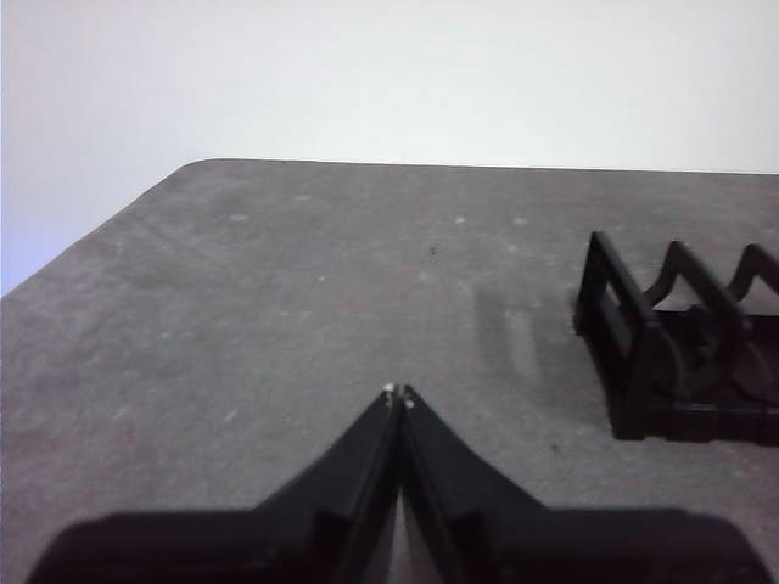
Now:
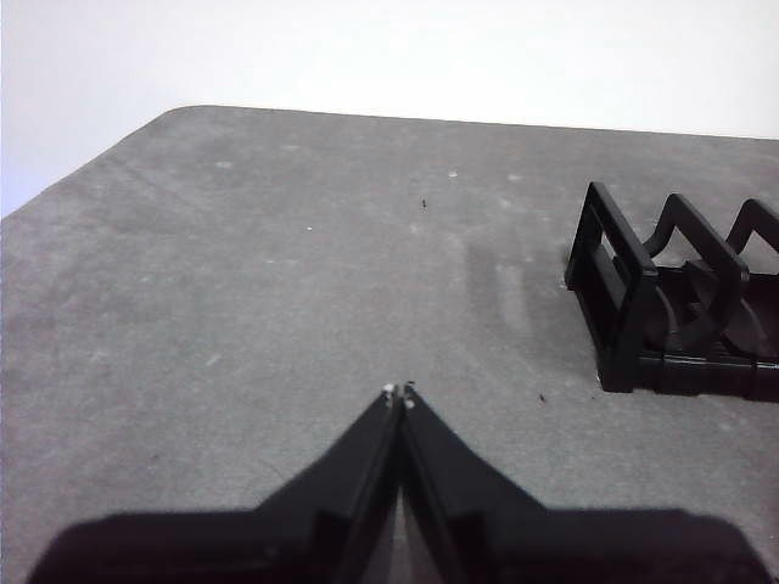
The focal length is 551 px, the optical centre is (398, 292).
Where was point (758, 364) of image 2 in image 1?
[768, 409]
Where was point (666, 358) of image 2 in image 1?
[675, 405]
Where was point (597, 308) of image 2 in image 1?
[605, 355]
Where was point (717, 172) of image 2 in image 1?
[721, 210]
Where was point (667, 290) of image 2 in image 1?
[676, 332]
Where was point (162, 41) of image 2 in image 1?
[179, 101]
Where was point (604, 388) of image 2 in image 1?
[615, 436]
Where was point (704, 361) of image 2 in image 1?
[713, 408]
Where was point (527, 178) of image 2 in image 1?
[533, 222]
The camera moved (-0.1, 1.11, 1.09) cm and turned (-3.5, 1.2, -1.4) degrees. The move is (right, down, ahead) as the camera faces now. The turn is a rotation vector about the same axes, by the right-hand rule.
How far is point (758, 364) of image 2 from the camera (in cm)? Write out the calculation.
In image 1: (768, 409)
Lens distortion: small
With the camera's turn undone = (768, 409) rotated by (3.5, -1.2, 1.4) degrees = (745, 381)
Disparity in y = 381 - 364 = 17 px
Pixels from centre = 381 - 292 = 89 px
Depth = (focal length × move down - pixels from centre × move ahead) / disparity = (551 × 1.11 - 89 × 1.09) / 17 = (611.61 - 97.01) / 17 = 514.6 / 17 = 30.3 cm
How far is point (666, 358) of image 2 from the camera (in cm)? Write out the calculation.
In image 1: (675, 405)
Lens distortion: small
With the camera's turn undone = (675, 405) rotated by (3.5, -1.2, 1.4) degrees = (655, 376)
Disparity in y = 376 - 358 = 18 px
Pixels from centre = 376 - 292 = 84 px
Depth = (focal length × move down - pixels from centre × move ahead) / disparity = (551 × 1.11 - 84 × 1.09) / 18 = (611.61 - 91.56) / 18 = 520.05 / 18 = 28.9 cm
